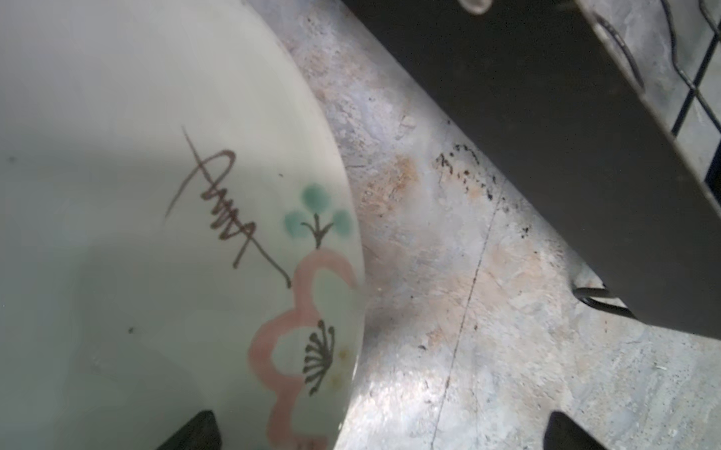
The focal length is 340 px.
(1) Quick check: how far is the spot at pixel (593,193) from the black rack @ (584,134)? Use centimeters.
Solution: around 2.2 cm
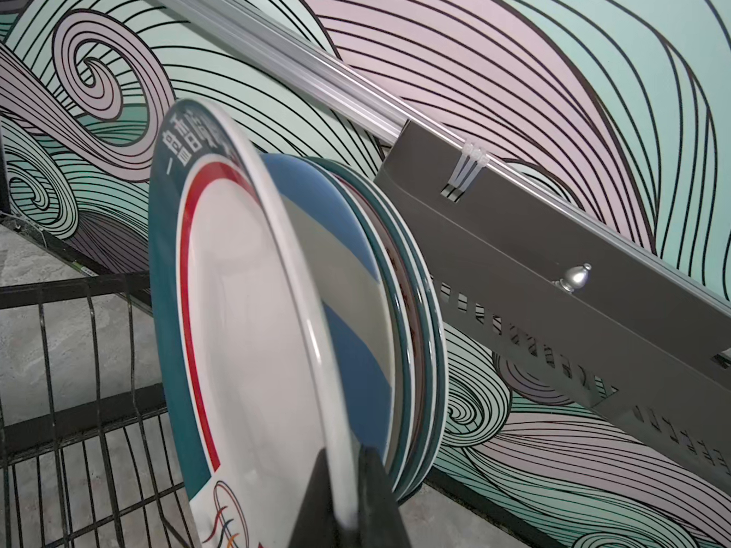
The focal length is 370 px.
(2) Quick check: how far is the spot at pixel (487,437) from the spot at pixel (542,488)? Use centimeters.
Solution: around 11.6 cm
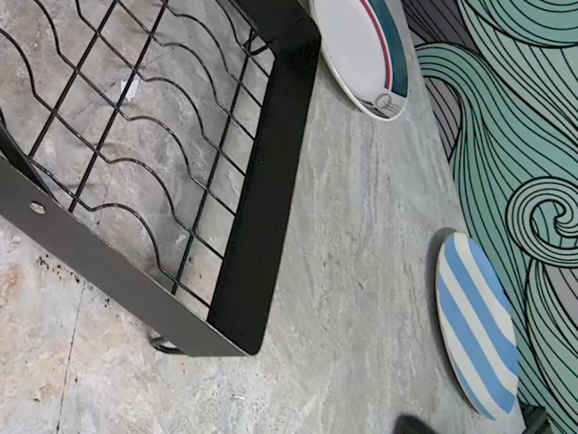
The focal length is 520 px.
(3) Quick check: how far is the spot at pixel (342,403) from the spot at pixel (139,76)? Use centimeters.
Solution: around 31.7 cm
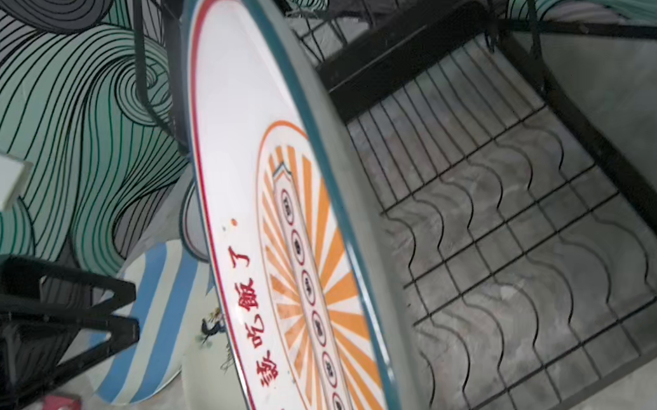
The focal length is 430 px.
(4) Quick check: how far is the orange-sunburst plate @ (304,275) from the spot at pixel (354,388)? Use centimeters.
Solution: around 4.9 cm
